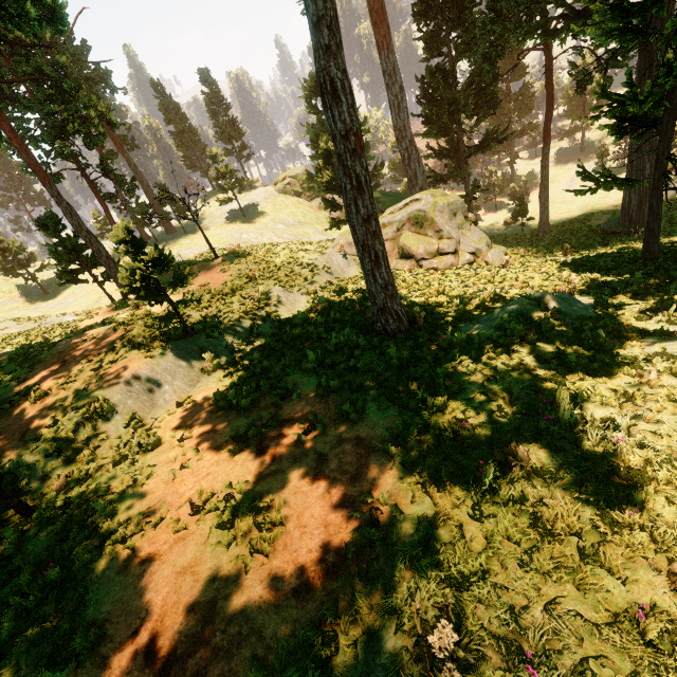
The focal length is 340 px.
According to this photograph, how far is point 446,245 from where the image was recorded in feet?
55.4

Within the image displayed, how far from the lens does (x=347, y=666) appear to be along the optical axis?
3.17 metres

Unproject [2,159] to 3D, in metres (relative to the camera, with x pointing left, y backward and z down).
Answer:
(58.66, -59.12, -31.32)

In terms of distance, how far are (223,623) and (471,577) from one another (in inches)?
115

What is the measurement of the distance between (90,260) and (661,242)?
30981 millimetres

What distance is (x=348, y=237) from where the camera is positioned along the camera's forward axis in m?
21.5

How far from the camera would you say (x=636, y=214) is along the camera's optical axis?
2227cm

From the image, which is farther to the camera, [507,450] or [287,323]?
[287,323]

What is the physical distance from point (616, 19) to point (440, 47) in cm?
2403

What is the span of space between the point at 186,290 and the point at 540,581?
15.4 meters

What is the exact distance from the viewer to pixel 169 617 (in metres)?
4.24

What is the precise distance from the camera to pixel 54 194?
16156mm

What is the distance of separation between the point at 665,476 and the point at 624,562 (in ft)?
4.12

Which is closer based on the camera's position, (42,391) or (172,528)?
(172,528)

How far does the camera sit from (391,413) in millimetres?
6273

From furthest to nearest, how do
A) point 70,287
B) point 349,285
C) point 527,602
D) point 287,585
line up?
point 70,287 → point 349,285 → point 287,585 → point 527,602

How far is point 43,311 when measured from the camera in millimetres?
36094

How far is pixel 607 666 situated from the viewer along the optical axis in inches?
103

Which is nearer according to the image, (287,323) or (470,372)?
(470,372)

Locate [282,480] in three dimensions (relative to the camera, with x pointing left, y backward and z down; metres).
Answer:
(0.93, -5.69, 2.39)

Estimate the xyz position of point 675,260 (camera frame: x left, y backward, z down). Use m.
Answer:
(-11.80, -11.85, -2.72)

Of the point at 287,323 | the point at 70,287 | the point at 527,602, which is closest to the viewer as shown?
the point at 527,602

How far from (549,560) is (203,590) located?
163 inches
